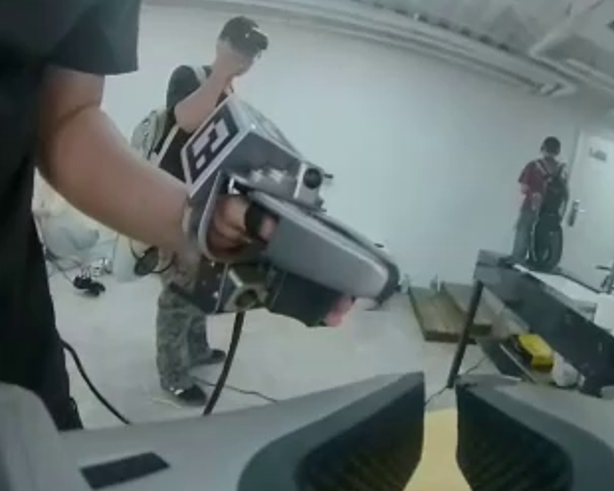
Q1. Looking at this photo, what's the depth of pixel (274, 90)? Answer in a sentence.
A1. The distance between the camera and pixel (274, 90) comes out to 2.97 m.

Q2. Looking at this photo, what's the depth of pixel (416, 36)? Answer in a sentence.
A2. The distance between the camera and pixel (416, 36) comes out to 2.29 m.

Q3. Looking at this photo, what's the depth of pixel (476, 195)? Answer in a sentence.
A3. The distance between the camera and pixel (476, 195) comes out to 2.70 m.

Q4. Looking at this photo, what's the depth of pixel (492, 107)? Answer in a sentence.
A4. The distance between the camera and pixel (492, 107) comes out to 2.49 m.

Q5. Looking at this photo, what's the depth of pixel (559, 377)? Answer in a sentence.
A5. The distance between the camera and pixel (559, 377) comes out to 0.96 m.

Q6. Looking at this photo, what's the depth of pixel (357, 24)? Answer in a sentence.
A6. The distance between the camera and pixel (357, 24) comes out to 2.47 m.

